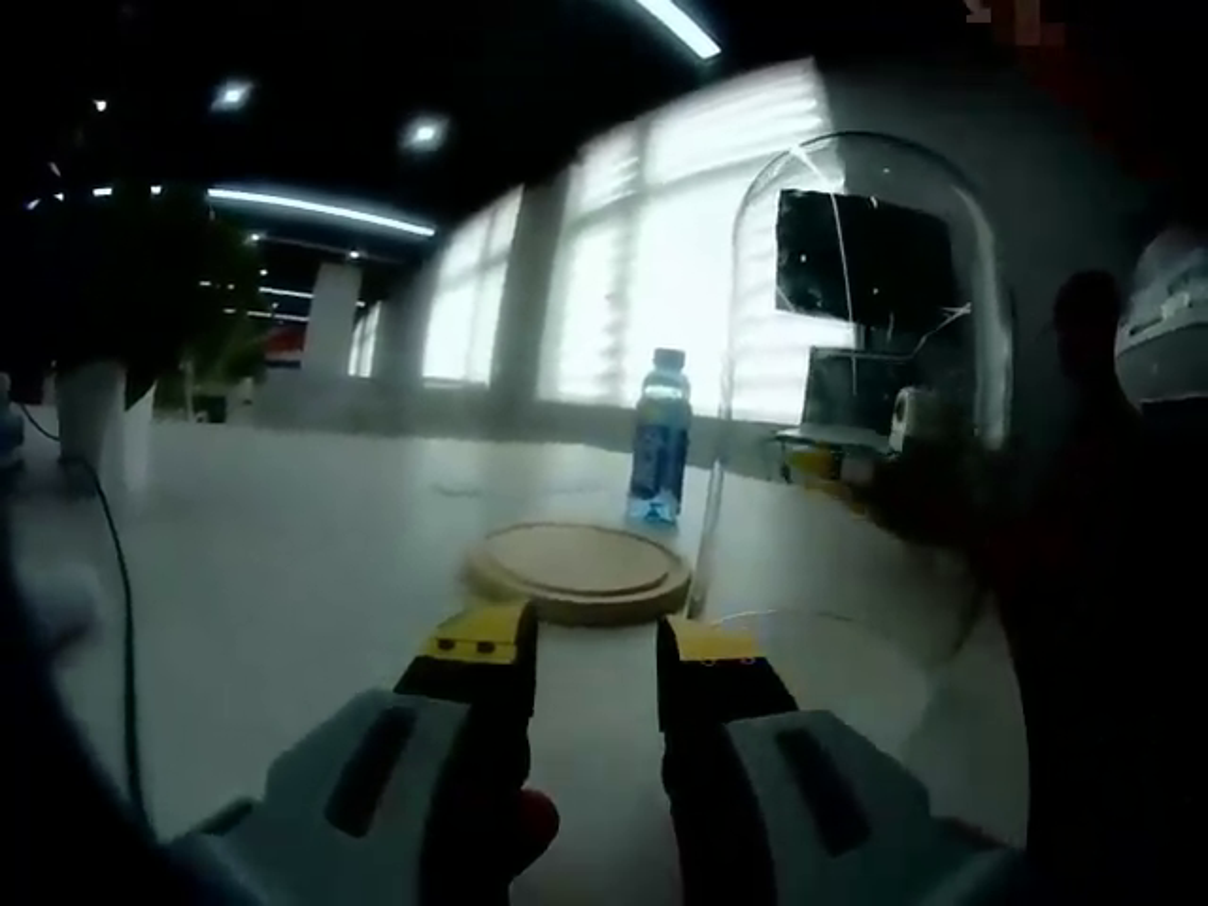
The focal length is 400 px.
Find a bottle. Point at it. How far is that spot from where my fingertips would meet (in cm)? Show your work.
Where the fingertips would meet: pixel (605, 595), depth ≈ 12.4 cm
Bottle: pixel (657, 438), depth ≈ 47.4 cm
Ahead = object depth - fingertip depth = 47.4 - 12.4 = 35.0 cm
Right of the fingertips ≈ 5.5 cm
Down from the fingertips ≈ -5.3 cm
Distance = sqrt(ahead^2 + right^2 + down^2) = sqrt(35.0^2 + 5.5^2 + (-5.3)^2) = 35.8 cm
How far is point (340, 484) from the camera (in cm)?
45.8
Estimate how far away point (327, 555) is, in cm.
24.0
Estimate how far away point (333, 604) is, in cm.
17.9
